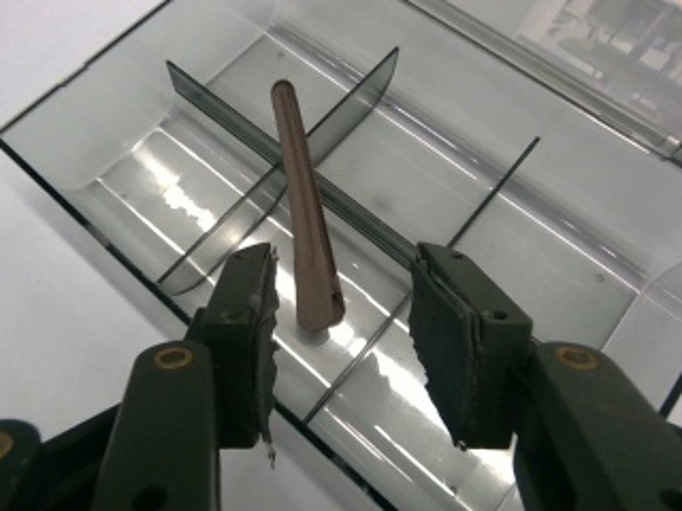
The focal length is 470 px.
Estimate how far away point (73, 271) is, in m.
0.168
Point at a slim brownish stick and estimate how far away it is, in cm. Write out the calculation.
Pixel: (318, 292)
Edges: (295, 92), (322, 329)
Size in pixels = √((322 - 295)² + (329 - 92)²) = 239 px
True size ≈ 6.9 cm
Depth = focal length × true size / size in pixels = 470 × 6.9 / 239 = 13.6 cm
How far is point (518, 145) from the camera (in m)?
0.182
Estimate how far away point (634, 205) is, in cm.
17.4
